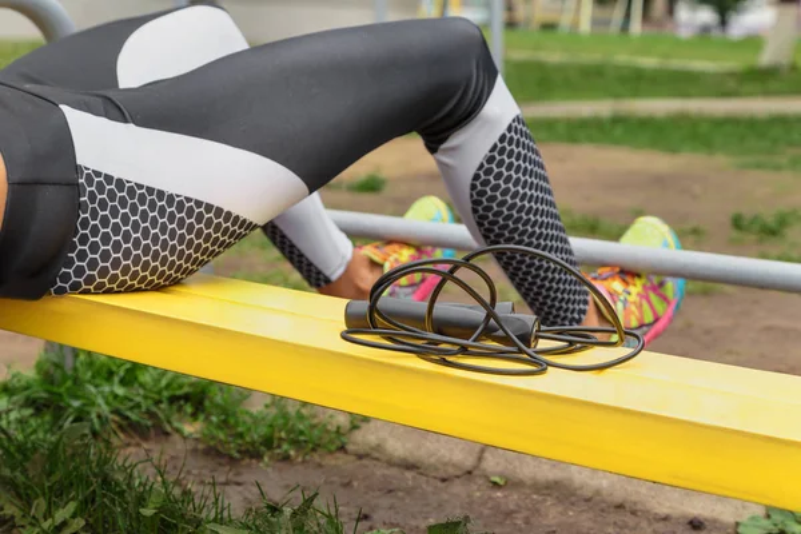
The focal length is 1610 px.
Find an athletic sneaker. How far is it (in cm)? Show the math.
Position in the image: (644, 289)
Opposite edges: (646, 216), (646, 345)
Apparent size = 345 − 216 = 129 px
Real size ≈ 15.4 cm
Distance from the camera = focal length × real size ÷ apparent size = 1610 × 15.4 ÷ 129 = 192.2 cm
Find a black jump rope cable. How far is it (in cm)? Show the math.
Position in the image: (478, 322)
Opposite edges: (347, 309), (644, 343)
Apparent size = √((644 − 347)² + (343 − 309)²) = 299 px
Real size ≈ 25.5 cm
Distance from the camera = focal length × real size ÷ apparent size = 1610 × 25.5 ÷ 299 = 137.3 cm
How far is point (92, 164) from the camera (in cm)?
144.5
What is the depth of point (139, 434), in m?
1.965
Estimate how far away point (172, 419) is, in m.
1.973
